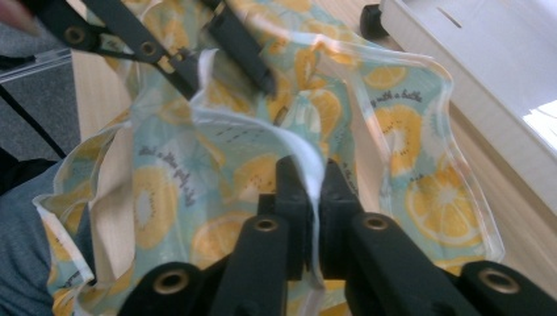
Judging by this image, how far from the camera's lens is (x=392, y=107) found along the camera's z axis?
7.25 inches

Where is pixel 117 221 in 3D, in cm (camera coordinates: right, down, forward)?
(-14.0, 5.6, 24.8)

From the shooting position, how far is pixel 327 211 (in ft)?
0.261

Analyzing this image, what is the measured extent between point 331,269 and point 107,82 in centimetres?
33.4

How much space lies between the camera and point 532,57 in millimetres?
270

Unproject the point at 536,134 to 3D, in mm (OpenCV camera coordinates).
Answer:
(176, -15, 193)

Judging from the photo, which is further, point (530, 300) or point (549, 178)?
point (549, 178)

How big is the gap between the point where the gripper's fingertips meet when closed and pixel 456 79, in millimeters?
195

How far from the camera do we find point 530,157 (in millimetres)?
204

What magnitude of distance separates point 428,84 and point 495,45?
0.176 metres

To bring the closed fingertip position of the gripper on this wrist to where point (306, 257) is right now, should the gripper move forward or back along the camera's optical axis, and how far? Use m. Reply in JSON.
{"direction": "back", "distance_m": 0.029}

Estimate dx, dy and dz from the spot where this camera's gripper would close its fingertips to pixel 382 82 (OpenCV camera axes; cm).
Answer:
(5.8, -5.4, 6.9)

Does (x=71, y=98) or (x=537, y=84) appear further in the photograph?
(x=71, y=98)

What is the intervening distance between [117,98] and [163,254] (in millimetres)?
233

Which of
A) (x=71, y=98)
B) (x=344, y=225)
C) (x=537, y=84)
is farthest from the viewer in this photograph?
(x=71, y=98)

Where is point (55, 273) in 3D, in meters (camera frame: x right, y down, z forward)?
(-0.177, 0.092, 0.226)

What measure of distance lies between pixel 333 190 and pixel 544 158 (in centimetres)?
20.0

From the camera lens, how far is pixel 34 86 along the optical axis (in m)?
1.218

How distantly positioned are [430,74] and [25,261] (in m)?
0.396

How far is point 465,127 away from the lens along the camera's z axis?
0.282m

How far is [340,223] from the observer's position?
0.079 metres

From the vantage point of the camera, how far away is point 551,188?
0.660 ft

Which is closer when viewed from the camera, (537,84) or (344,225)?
(344,225)

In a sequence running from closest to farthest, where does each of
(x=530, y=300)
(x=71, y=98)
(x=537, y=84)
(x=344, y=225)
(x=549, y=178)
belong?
(x=530, y=300) → (x=344, y=225) → (x=549, y=178) → (x=537, y=84) → (x=71, y=98)

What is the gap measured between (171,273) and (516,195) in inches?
11.98

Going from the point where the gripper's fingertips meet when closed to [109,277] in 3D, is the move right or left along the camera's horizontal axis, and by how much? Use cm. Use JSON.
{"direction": "left", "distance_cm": 14.4}

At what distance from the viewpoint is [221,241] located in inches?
5.62
